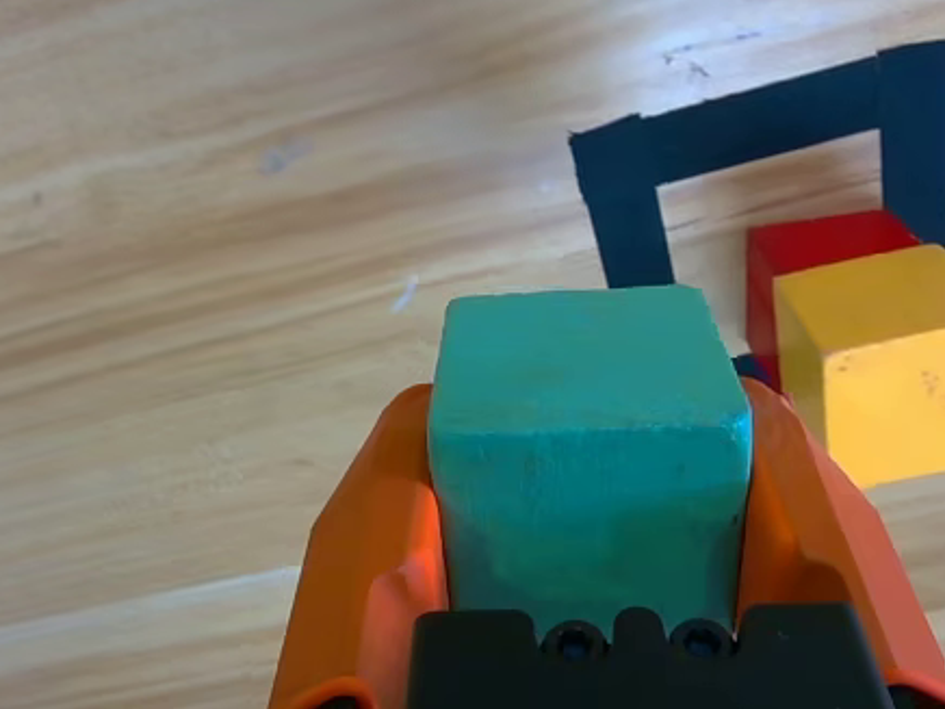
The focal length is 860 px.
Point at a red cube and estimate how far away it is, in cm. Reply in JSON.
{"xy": [792, 248], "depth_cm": 23.3}
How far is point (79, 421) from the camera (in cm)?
27.9
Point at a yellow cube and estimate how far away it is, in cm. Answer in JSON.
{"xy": [898, 341], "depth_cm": 17.6}
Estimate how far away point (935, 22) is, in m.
0.217
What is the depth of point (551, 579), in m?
0.117
